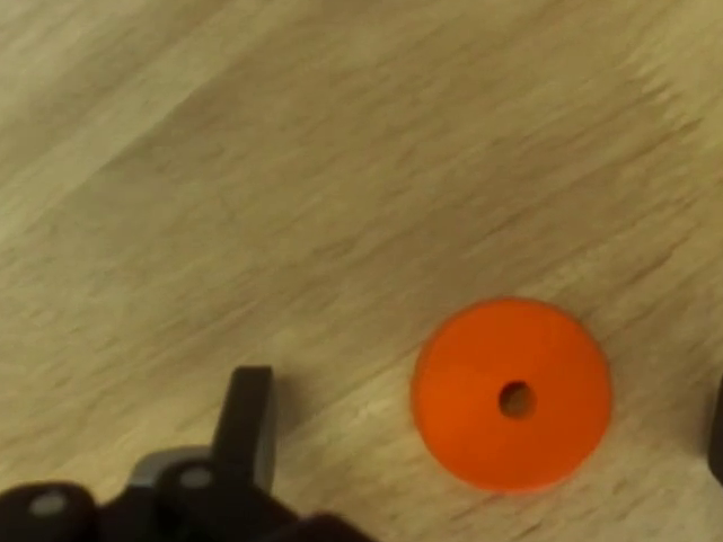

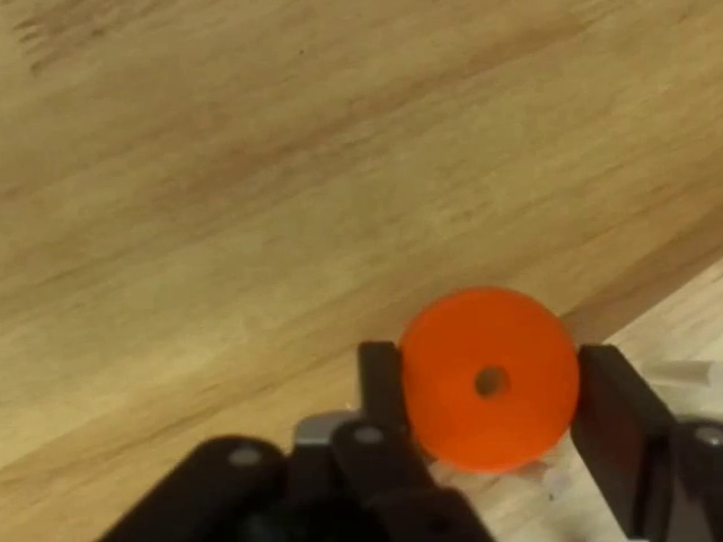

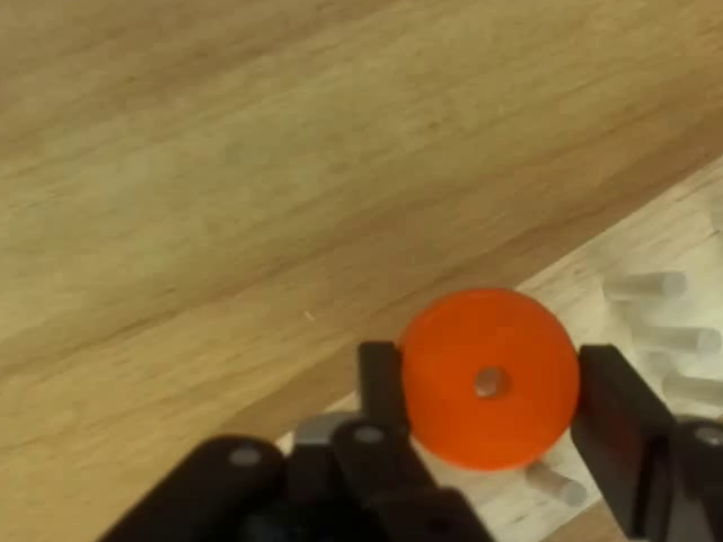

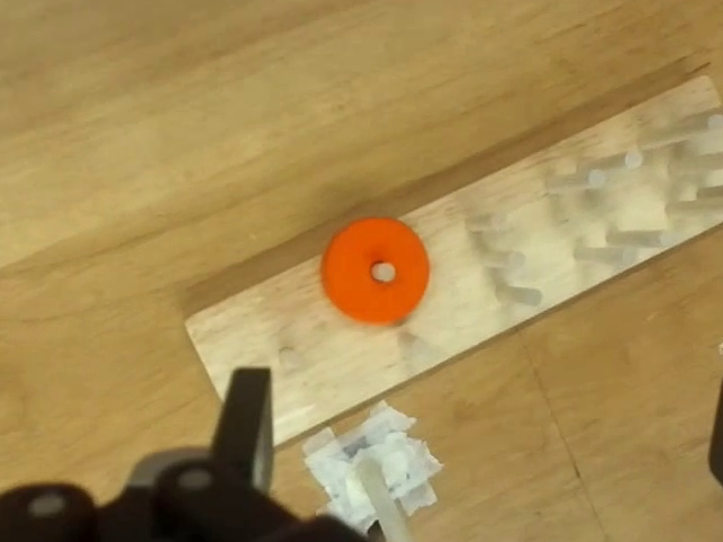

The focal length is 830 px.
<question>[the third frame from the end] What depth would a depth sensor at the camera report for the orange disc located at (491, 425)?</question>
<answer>That's 16.1 centimeters.</answer>
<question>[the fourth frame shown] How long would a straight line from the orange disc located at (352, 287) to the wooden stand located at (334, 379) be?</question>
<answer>Approximately 3.3 centimeters.</answer>
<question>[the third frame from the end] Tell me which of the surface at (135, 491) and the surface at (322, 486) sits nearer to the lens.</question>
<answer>The closer one is the surface at (322, 486).</answer>
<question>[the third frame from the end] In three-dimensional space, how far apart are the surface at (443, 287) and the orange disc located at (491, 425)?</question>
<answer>Roughly 5.1 centimeters.</answer>
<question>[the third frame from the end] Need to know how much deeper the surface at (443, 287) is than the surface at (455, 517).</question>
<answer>About 10.7 centimeters.</answer>
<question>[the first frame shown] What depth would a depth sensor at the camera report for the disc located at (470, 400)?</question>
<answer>About 15.4 centimeters.</answer>
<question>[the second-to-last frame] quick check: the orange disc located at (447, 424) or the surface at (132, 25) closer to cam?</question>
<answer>The orange disc located at (447, 424) is in front.</answer>
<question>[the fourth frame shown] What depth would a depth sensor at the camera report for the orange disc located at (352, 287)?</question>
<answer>Approximately 28.6 centimeters.</answer>
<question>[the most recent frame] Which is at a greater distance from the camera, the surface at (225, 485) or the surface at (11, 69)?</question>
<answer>The surface at (11, 69) sits farther back.</answer>
